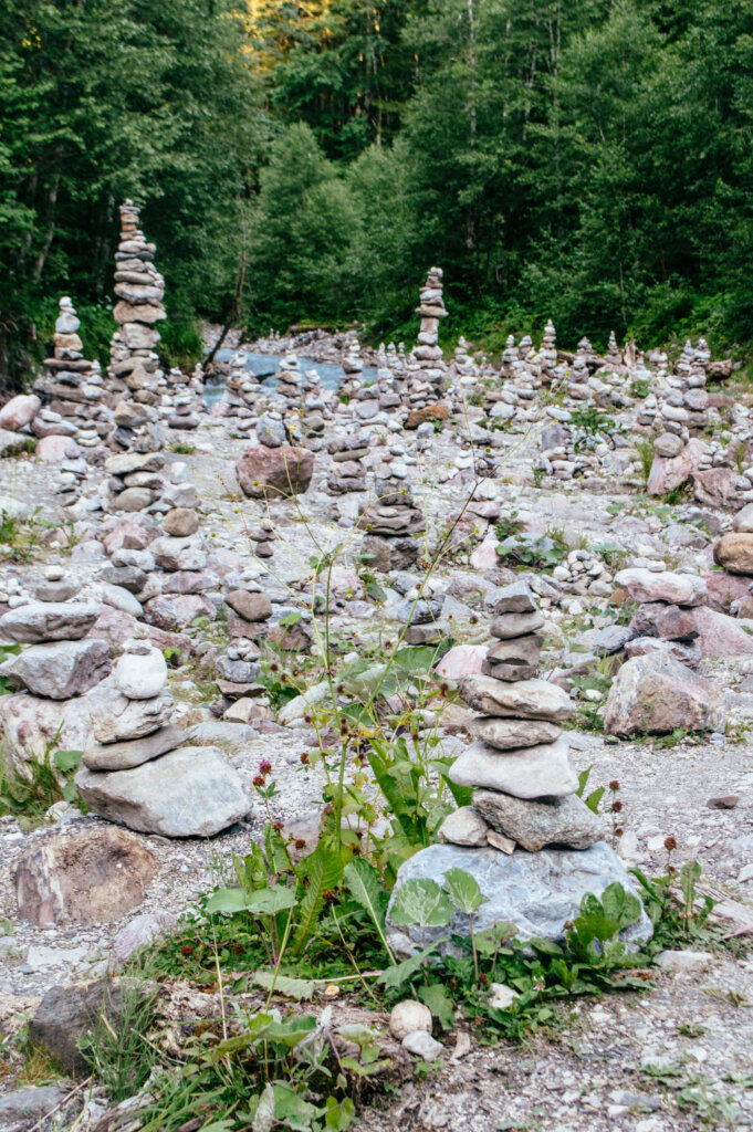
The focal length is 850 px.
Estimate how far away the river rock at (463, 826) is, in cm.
298.8
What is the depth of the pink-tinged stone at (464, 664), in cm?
568.2
